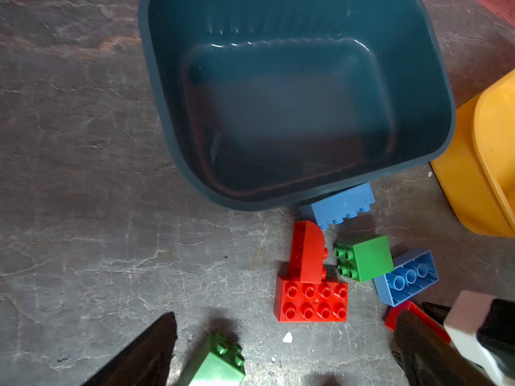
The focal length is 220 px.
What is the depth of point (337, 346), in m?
0.218
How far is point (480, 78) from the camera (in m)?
0.325
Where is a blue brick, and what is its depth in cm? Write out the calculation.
Location: (399, 284)
Edges: (377, 291), (433, 260)
Span in the image = √((433 - 377)² + (291 - 260)²) = 64 px
True span ≈ 6.9 cm
Distance from the camera = focal length · true span / span in the image = 220 · 6.9 / 64 = 23.7 cm
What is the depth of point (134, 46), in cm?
19.1
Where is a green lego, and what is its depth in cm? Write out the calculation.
Location: (364, 255)
Edges: (337, 264), (389, 252)
Span in the image = √((389 - 337)² + (264 - 252)²) = 53 px
True span ≈ 4.9 cm
Distance from the camera = focal length · true span / span in the image = 220 · 4.9 / 53 = 20.3 cm
